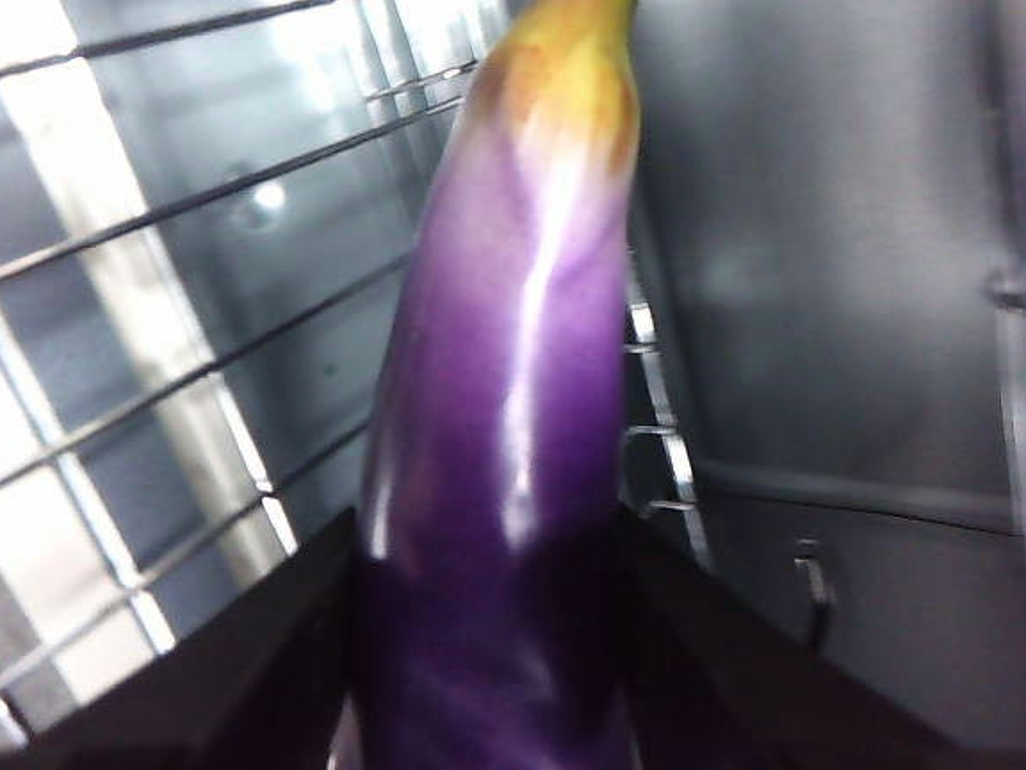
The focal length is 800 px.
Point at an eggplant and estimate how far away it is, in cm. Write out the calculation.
Pixel: (512, 432)
Edges: (389, 343), (622, 348)
Size in the image = √((622 − 389)² + (348 − 343)²) = 233 px
True size ≈ 2.9 cm
Depth = focal length × true size / size in the image = 800 × 2.9 / 233 = 10.0 cm
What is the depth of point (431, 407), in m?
0.093
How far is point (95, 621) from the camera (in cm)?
18.3
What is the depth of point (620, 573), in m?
0.102
